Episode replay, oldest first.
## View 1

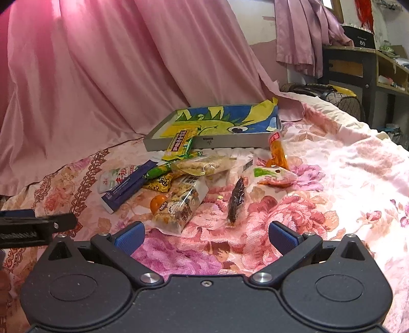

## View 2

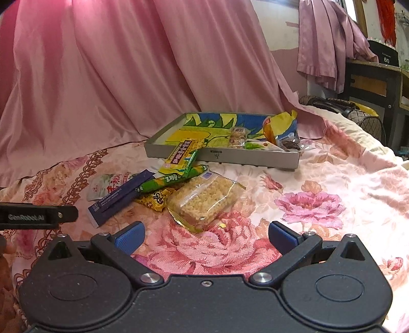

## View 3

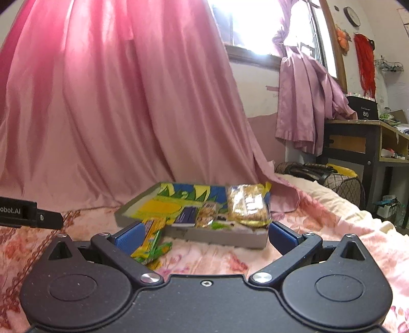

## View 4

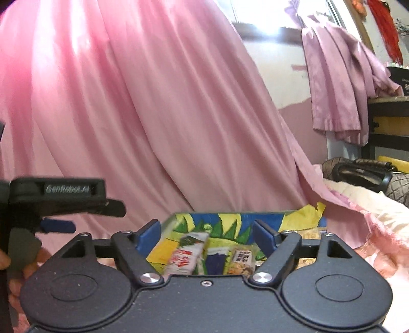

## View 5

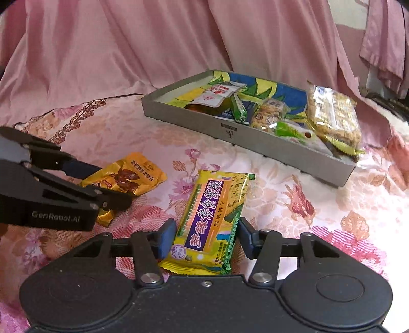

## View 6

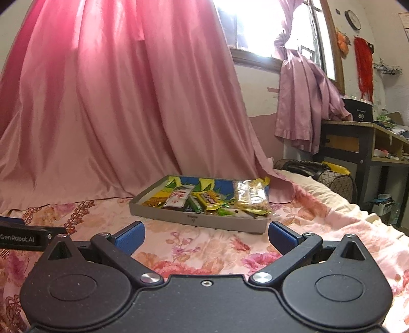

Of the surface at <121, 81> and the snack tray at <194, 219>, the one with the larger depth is the surface at <121, 81>.
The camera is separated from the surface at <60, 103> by 21.7 inches.
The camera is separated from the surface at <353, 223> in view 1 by 8.3 inches.
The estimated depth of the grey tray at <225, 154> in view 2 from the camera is 15.1 inches.
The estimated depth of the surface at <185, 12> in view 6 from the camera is 21.1 inches.
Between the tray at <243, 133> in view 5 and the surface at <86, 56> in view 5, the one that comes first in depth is the tray at <243, 133> in view 5.
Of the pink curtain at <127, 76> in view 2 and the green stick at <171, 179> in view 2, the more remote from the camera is the pink curtain.
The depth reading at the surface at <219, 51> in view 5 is 16.8 inches.
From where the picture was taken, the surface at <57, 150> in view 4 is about 14.7 inches away.
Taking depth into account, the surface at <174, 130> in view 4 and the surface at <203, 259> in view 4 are 10.7 inches apart.
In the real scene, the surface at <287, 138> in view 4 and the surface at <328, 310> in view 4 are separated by 16.1 inches, point to point.
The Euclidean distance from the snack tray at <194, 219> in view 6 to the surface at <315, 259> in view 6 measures 14.5 inches.
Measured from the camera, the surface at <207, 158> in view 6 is 26.3 inches away.
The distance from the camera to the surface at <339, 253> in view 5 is 2.5 inches.
